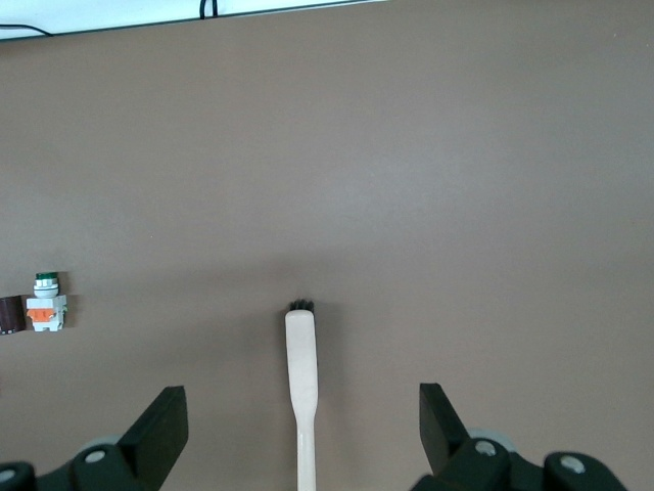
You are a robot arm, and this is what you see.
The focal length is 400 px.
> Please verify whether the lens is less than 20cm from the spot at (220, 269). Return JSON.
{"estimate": false}
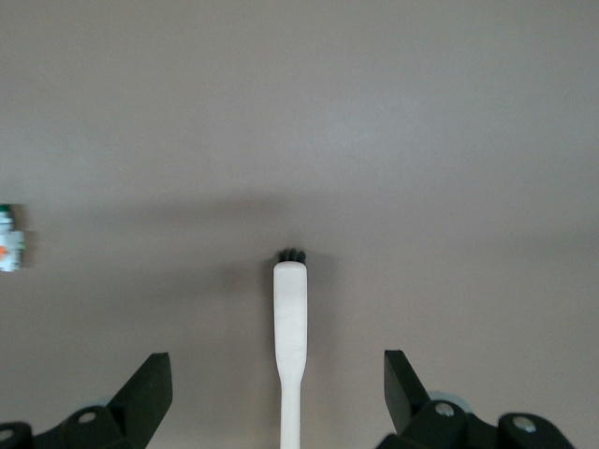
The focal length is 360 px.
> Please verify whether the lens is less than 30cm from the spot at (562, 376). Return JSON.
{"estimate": false}
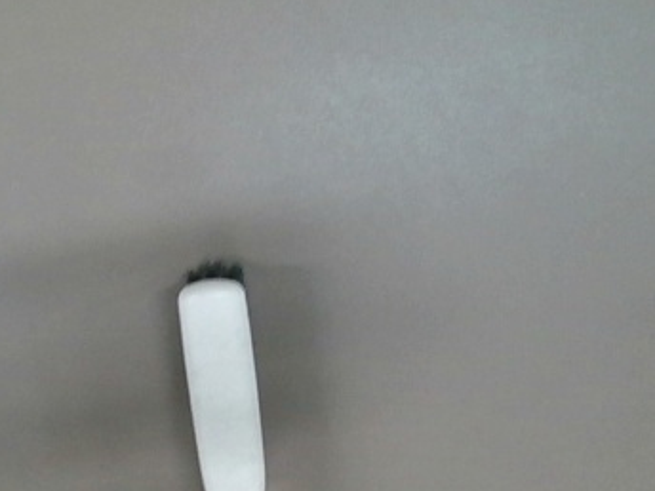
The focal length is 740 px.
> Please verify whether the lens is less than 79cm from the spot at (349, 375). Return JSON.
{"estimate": true}
